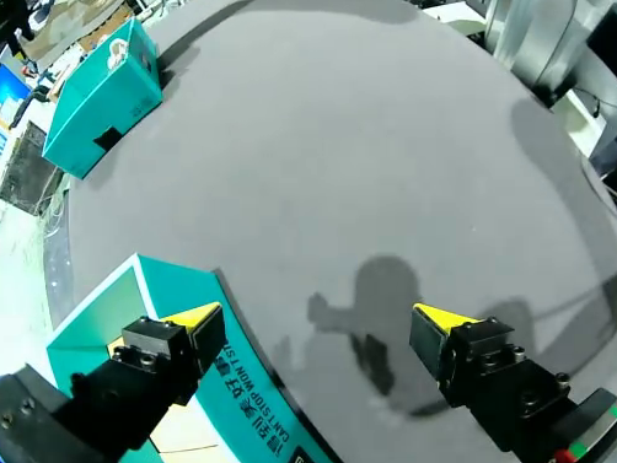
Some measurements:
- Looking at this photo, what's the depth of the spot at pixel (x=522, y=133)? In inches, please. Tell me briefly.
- The spot at pixel (x=522, y=133) sits 11.2 inches from the camera.
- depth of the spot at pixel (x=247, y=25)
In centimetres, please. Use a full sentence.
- The spot at pixel (x=247, y=25) is at a depth of 46.7 centimetres.
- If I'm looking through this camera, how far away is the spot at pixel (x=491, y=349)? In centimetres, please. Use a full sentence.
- The range from the camera to the spot at pixel (x=491, y=349) is 5.9 centimetres.
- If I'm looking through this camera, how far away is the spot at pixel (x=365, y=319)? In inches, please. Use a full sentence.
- In this image, the depth of the spot at pixel (x=365, y=319) is roughly 10.9 inches.
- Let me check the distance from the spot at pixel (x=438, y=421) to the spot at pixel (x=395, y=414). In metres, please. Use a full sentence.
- The spot at pixel (x=438, y=421) and the spot at pixel (x=395, y=414) sit about 0.059 metres from each other.
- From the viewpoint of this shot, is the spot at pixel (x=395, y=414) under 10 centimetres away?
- Nope
